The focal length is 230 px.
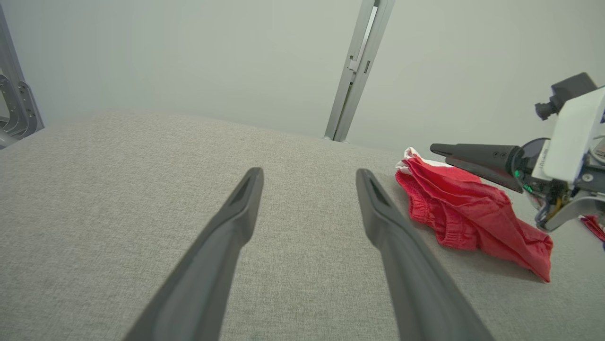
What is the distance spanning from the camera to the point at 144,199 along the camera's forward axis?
0.788 feet

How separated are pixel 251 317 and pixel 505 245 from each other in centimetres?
27.6

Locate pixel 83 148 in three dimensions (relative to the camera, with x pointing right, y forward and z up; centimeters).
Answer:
(-28.7, 29.1, 1.7)

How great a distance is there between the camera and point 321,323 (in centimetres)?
18.1

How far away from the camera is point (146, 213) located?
226 mm

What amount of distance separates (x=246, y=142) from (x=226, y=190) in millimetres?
125

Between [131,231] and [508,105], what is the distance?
1015 millimetres

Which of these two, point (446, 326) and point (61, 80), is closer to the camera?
point (446, 326)

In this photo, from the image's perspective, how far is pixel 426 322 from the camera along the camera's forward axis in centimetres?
5.2

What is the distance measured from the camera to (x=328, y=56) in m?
0.656

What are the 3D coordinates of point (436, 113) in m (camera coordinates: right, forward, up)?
(0.438, 0.749, 0.160)

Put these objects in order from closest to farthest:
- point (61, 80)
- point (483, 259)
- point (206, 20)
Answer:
1. point (483, 259)
2. point (206, 20)
3. point (61, 80)

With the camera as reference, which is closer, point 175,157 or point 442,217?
point 442,217

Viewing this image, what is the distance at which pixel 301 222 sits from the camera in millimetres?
255

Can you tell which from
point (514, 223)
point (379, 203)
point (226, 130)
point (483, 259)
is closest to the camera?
point (379, 203)

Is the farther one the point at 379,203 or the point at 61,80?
the point at 61,80

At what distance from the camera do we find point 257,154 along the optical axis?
1.161 ft

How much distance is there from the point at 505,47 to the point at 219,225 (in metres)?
0.909

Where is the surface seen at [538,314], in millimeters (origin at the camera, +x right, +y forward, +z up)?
(247, 224, -160)

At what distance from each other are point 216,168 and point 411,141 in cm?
70.7

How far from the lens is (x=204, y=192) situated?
263 millimetres

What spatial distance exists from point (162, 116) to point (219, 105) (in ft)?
1.067

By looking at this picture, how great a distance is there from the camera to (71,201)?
22.0 cm
